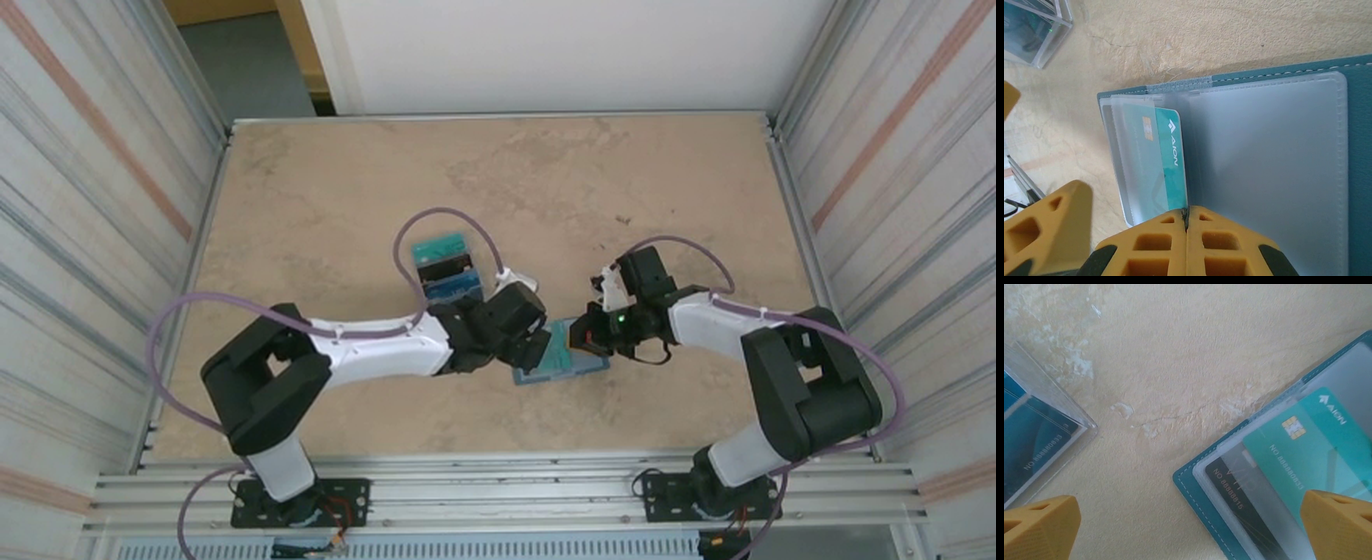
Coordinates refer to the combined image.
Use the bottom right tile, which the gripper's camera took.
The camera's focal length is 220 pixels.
Tell me how far it is between the spot at (1183, 389) and the spot at (1155, 411). Answer in millimeters. Return JSON. Answer: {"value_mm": 23}
What's the camera depth reading for the protruding teal card at pixel (1314, 451)? Answer in millimeters. Return JSON. Answer: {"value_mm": 121}
Please tell me the depth of the spot at (1295, 315) as seen from the camera. Answer in millimeters. Return JSON. Answer: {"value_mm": 153}
What's the spatial distance between the spot at (1100, 411) and the protruding teal card at pixel (1314, 451)? Answer in millimeters. Return JSON. Answer: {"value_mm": 130}
What distance separates the spot at (1100, 411) from the camera? Answer in millimeters. Return JSON. Answer: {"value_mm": 148}
What depth would a depth sensor at the camera report for the spot at (1339, 360)? Answer in millimeters. Return JSON. Answer: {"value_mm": 139}
depth of the spot at (1114, 373)
Answer in millimeters. Return JSON. Answer: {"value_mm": 152}
